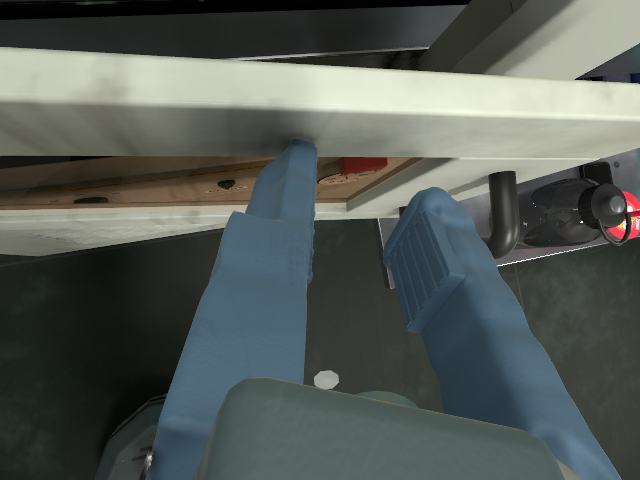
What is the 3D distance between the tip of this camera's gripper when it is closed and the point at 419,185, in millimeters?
111

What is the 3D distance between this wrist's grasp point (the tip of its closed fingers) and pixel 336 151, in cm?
1.8

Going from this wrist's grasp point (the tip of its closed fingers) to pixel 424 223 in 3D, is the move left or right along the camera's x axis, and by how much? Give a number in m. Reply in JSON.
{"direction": "right", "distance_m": 0.040}

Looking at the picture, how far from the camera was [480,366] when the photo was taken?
97mm

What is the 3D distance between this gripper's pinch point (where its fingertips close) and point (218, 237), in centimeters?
140.6

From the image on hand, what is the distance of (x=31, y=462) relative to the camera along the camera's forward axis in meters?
1.318

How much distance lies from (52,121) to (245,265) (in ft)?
0.247

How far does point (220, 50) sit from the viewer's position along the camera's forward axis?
418 millimetres

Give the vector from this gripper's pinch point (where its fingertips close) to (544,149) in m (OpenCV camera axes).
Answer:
(0.102, -0.017, 0.021)

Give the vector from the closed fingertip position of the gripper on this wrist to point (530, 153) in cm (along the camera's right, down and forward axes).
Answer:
(9.9, -1.7, 2.6)

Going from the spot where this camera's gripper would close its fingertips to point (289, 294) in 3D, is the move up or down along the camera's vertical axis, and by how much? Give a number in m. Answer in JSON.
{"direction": "down", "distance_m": 0.032}

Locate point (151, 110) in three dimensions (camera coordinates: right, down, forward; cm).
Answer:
(-4.5, -3.5, 10.6)

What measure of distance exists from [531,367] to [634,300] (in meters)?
2.362

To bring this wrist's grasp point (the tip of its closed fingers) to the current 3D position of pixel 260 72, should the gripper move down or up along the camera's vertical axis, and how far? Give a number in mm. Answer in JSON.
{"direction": "up", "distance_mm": 25}

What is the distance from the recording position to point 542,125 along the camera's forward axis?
137mm

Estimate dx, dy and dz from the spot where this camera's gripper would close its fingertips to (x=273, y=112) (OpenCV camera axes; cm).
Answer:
(-0.8, -1.5, -3.7)

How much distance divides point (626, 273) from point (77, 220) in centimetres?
233.0

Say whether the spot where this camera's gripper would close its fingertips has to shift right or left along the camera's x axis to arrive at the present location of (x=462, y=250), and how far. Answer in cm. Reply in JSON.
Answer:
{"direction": "right", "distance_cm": 4.8}

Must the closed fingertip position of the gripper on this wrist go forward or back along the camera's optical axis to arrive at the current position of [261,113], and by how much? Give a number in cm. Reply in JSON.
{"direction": "back", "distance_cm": 3.7}

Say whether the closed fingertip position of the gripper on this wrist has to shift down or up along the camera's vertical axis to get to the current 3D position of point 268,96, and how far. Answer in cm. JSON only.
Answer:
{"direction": "up", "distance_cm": 1.8}
